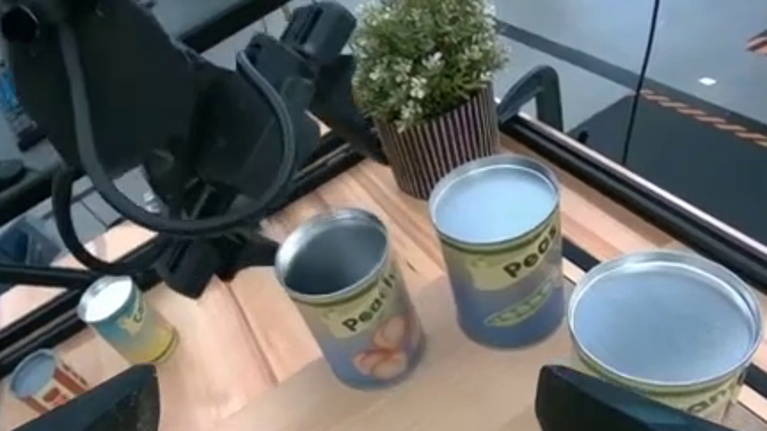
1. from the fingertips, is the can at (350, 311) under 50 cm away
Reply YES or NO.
YES.
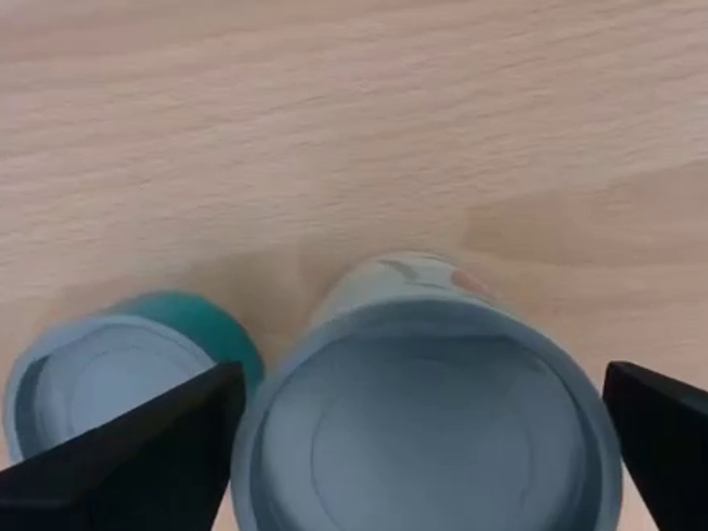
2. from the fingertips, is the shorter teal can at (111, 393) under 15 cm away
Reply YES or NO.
YES.
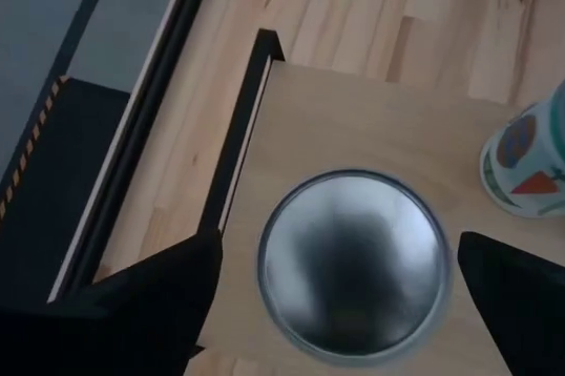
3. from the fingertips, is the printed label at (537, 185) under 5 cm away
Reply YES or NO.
NO.
